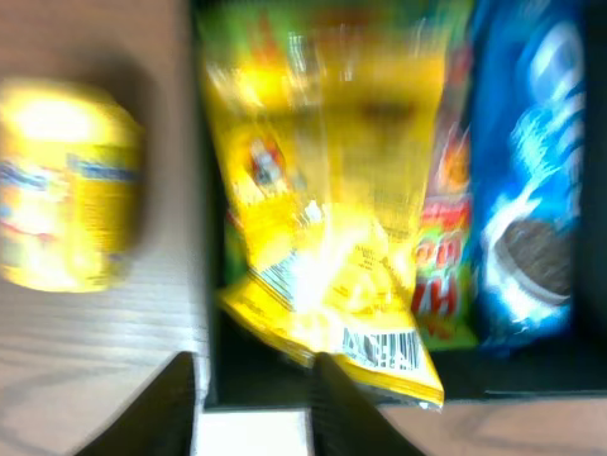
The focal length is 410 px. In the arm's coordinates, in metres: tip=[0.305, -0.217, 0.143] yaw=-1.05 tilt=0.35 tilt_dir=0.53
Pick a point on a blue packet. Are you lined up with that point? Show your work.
Blue packet: at (529, 48)
Where the gripper would land: (247, 276)
Gap right in the image ≈ 0.130 m
Gap up in the image ≈ 0.109 m
Image right, in the arm's axes = (cos(yaw), sin(yaw)) = (cos(-1.05), sin(-1.05)) = (0.498, -0.867)
Image up, in the arm's axes = (-sin(yaw), cos(yaw)) = (0.867, 0.498)
Move = gap right * image right + gap up * image up = 0.130 * (0.498, -0.867) + 0.109 * (0.867, 0.498) = (0.159, -0.058) m
New position = tip + move = (0.305, -0.217) + (0.159, -0.058) = (0.464, -0.275) m
Length of the move = sqrt(0.159^2 + (-0.058)^2) = 0.169 m
Lined up (within 0.02 m)? 0.169 >= 0.02, so no
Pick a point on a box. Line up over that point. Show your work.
Box: at (584, 365)
Where the gripper would land: (247, 276)
Gap right in the image ≈ 0.154 m
Gap up in the image ≈ -0.035 m
Image right, in the arm's axes = (cos(yaw), sin(yaw)) = (cos(-1.05), sin(-1.05)) = (0.498, -0.867)
Image up, in the arm's axes = (-sin(yaw), cos(yaw)) = (0.867, 0.498)
Move = gap right * image right + gap up * image up = 0.154 * (0.498, -0.867) + (-0.035) * (0.867, 0.498) = (0.046, -0.151) m
New position = tip + move = (0.305, -0.217) + (0.046, -0.151) = (0.351, -0.368) m
Length of the move = sqrt(0.046^2 + (-0.151)^2) = 0.158 m
Lined up already (within 0.02 m)? 0.158 >= 0.02, so no
